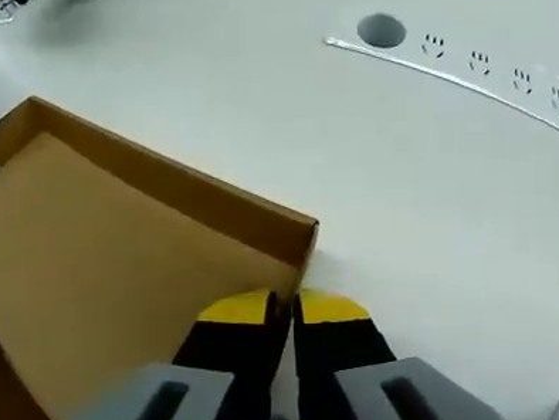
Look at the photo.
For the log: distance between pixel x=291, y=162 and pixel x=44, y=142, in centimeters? I'd say 24.8 cm.
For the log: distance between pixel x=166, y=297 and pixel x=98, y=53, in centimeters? I'd say 30.8 cm.
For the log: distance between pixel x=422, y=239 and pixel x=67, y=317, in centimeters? I'd say 24.3 cm.
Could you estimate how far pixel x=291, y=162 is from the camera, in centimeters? About 19.7 cm from the camera.
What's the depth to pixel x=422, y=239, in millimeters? Estimated at 169 mm.
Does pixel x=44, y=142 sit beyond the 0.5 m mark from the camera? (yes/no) no
